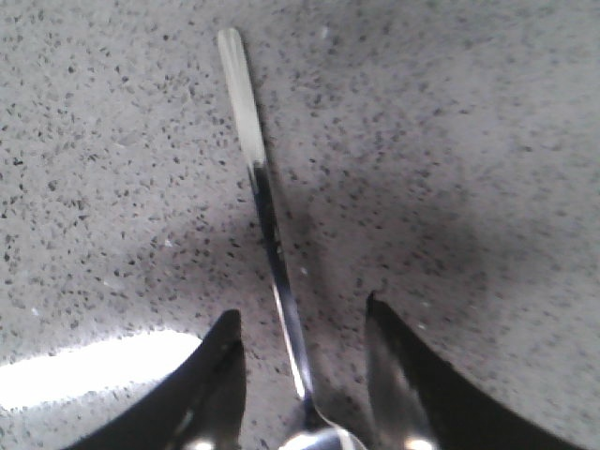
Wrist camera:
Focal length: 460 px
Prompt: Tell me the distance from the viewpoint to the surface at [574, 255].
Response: 7.1 in.

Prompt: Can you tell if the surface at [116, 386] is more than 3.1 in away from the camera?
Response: Yes.

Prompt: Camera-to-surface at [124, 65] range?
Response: 6.5 in.

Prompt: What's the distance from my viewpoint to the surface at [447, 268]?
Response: 6.9 in.

